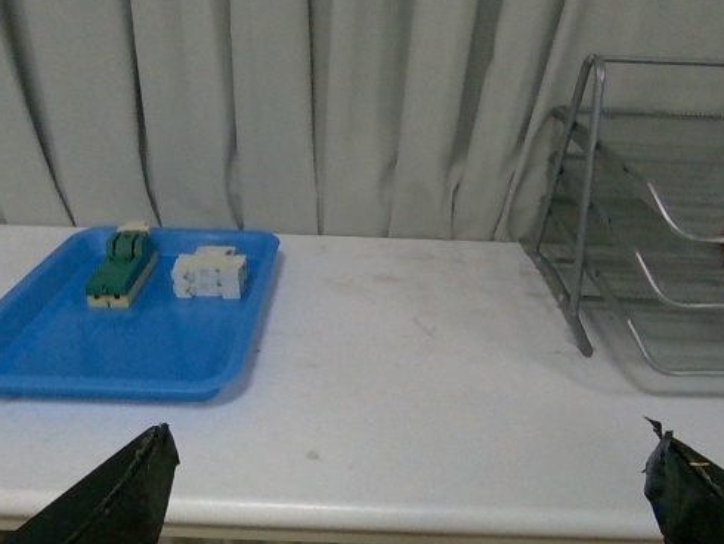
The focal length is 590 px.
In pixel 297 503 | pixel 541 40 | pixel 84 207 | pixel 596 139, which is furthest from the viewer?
pixel 84 207

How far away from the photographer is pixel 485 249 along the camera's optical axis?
797 mm

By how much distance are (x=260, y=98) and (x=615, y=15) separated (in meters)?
0.404

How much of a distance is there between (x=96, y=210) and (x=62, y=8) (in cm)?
25.0

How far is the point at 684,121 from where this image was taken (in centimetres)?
67.4

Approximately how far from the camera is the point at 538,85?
695mm

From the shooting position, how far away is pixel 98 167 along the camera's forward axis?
76.1cm

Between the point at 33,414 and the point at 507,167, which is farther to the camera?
the point at 507,167

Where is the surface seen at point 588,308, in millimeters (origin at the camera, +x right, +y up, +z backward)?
(255, -41, -665)

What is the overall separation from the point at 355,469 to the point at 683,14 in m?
0.598

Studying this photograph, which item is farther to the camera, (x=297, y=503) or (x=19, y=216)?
(x=19, y=216)

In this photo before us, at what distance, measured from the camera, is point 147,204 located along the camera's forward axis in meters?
0.792

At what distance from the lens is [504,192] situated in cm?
76.5

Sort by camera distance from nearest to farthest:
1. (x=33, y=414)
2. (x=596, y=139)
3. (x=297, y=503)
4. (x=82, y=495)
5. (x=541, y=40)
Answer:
(x=82, y=495), (x=297, y=503), (x=33, y=414), (x=596, y=139), (x=541, y=40)

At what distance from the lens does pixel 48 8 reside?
26.09 inches

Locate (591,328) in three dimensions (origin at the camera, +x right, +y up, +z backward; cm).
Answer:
(24.4, -6.1, -62.7)

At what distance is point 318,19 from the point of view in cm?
67.7

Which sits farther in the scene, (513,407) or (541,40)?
(541,40)

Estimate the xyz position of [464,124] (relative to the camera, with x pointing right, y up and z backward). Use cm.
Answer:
(12.5, 17.8, -73.2)

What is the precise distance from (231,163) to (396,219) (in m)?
0.227

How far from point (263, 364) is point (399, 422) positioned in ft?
0.475

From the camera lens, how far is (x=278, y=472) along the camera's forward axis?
432mm

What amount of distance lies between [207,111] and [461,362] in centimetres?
42.6
